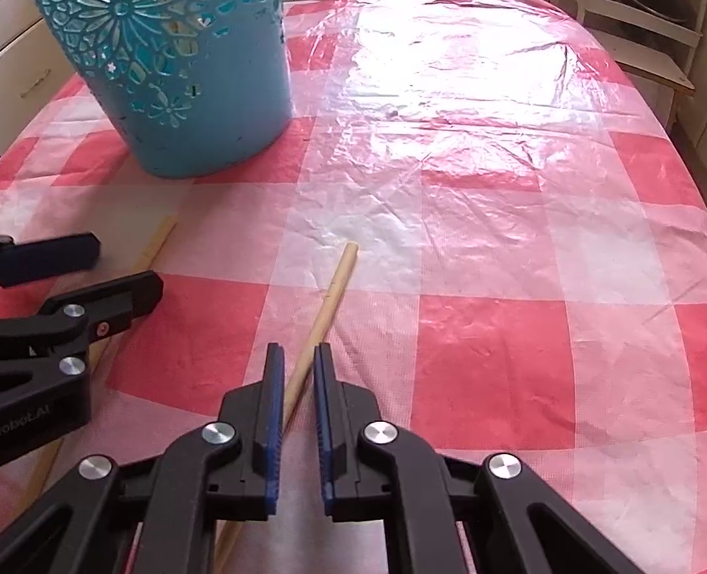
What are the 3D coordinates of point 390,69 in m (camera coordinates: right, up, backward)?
(0.027, 0.137, -0.226)

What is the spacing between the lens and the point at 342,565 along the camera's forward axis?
96 mm

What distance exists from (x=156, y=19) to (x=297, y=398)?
0.485 ft

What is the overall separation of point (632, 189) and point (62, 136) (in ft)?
1.219

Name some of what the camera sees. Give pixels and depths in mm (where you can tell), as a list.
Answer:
- white shelf rack (642, 20)
- teal cut-out basket (168, 42): 121 mm

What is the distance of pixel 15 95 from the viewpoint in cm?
75.0

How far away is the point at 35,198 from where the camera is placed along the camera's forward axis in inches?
7.56

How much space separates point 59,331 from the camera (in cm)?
8.8

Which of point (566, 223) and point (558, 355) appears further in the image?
point (566, 223)

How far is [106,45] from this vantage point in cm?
11.4

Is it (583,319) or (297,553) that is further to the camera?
(583,319)

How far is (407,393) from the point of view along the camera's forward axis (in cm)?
12.5

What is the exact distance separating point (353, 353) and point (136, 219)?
12.8 cm

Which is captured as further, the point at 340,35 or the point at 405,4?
the point at 405,4

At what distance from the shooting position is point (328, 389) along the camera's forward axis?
0.324ft

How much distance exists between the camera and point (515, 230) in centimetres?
15.5

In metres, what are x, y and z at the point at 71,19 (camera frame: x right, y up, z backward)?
(-0.108, 0.105, -0.099)

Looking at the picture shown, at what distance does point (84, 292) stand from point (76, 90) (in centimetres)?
28.3
